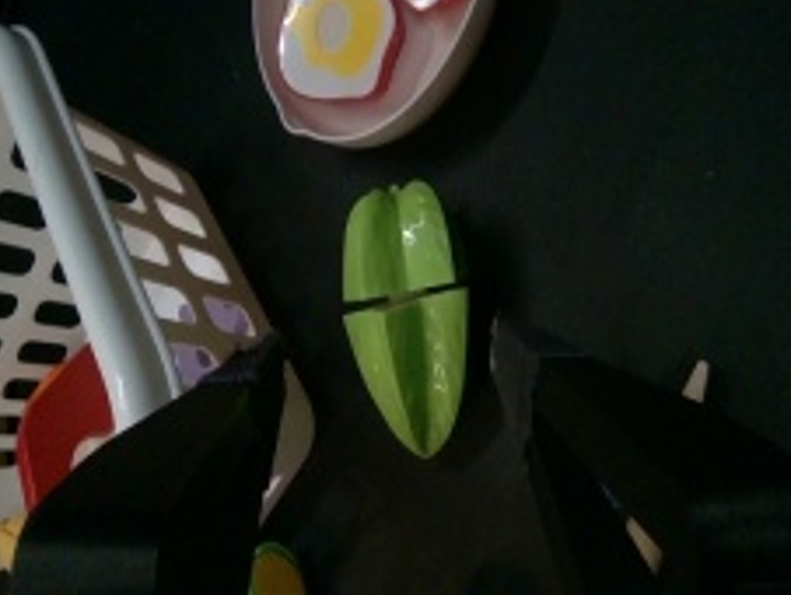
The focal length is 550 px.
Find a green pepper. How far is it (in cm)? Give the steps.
Position in the image: (407, 313)
Edge pixels: (344, 318), (467, 318)
Size in pixels = 467 - 344 = 123 px
True size ≈ 4.7 cm
Distance from the camera = focal length · true size / size in pixels = 550 · 4.7 / 123 = 21.0 cm
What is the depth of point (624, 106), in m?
0.200
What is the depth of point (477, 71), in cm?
23.5
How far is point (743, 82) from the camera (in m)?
0.179
